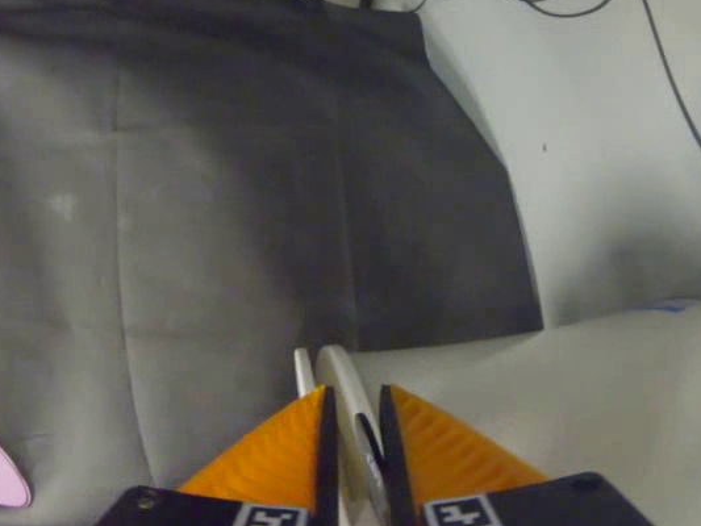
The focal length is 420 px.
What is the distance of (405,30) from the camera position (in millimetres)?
604

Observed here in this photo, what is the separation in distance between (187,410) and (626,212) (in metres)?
0.583

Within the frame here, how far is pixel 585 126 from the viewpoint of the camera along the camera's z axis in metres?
0.375

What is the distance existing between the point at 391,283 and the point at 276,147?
25.2 centimetres

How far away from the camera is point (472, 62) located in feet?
1.797

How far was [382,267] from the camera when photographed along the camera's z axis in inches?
21.28

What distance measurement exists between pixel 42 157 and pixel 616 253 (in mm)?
770

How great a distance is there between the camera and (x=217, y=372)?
0.514 m

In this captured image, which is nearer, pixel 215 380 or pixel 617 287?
pixel 617 287

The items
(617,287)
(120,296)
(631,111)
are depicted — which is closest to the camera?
(631,111)

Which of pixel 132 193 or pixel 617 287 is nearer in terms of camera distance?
pixel 617 287

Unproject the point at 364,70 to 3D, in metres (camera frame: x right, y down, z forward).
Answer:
(0.021, -0.326, 0.570)

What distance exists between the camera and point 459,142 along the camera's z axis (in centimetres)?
56.5

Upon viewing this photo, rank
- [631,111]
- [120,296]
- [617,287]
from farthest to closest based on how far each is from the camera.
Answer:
[120,296] > [617,287] > [631,111]

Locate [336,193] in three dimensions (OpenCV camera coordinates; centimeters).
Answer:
(-1.9, -10.2, 54.1)

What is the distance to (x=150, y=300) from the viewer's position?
20.03 inches

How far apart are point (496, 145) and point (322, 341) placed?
0.385 m

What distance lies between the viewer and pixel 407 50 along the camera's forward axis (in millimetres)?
598

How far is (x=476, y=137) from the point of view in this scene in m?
0.570

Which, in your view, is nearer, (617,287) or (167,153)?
(617,287)

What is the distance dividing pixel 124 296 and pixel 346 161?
365mm

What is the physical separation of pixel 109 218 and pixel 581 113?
601 mm

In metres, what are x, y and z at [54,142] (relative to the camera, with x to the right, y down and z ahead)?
(-0.451, -0.186, 0.499)
